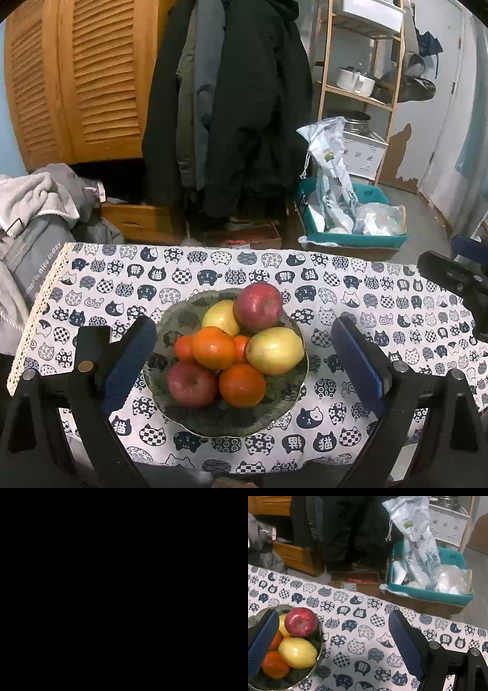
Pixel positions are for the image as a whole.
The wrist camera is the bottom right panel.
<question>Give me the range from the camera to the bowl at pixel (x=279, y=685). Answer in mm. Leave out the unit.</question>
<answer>289</answer>
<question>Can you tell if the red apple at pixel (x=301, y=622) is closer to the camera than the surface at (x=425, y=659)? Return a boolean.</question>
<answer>False</answer>
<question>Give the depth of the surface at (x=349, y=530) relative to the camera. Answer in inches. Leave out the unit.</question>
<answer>24</answer>
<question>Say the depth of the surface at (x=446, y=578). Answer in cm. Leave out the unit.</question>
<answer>56</answer>
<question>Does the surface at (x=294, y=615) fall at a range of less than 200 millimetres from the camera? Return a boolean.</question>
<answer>False</answer>
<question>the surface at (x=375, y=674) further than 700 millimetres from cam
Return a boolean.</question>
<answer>False</answer>
